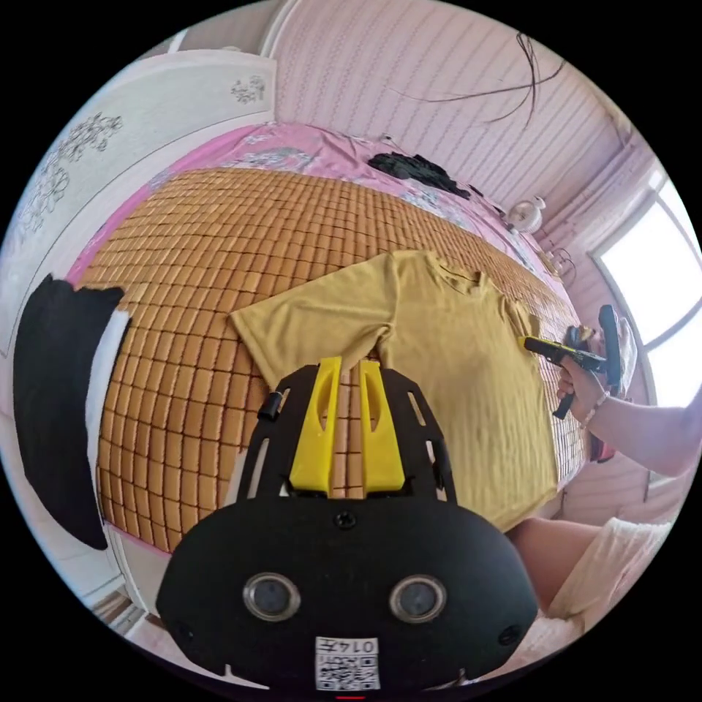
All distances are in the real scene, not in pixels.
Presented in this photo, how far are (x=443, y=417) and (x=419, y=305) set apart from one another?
0.670ft

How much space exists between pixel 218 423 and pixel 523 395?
0.58 m

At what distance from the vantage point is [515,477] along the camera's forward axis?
294 mm

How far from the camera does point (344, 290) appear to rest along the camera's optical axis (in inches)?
12.87

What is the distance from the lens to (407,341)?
32.6 centimetres

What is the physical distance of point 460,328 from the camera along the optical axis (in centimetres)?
38.1

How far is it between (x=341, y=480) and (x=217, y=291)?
0.32m

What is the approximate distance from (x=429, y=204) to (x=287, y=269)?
66.7cm

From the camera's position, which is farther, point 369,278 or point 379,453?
point 369,278

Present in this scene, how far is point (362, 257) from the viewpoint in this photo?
371 mm

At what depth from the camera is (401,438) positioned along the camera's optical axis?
0.08 metres

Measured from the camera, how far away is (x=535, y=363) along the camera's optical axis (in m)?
0.45

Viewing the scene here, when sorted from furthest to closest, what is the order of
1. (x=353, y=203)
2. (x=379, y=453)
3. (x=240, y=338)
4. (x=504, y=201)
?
(x=504, y=201) > (x=353, y=203) > (x=240, y=338) > (x=379, y=453)

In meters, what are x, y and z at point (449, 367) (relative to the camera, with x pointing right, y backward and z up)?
(0.165, -0.334, -0.014)

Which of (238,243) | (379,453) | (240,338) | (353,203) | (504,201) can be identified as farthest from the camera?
(504,201)

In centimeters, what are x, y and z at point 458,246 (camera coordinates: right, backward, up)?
(32.3, -53.5, 35.0)

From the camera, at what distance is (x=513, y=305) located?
511 millimetres

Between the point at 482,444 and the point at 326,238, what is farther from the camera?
the point at 326,238

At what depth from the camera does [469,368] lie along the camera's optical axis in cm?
34.9

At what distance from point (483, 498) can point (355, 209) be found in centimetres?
67.9

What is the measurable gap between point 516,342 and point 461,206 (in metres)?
0.76

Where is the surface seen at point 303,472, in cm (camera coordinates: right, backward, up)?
(-1.7, -6.3, -3.8)
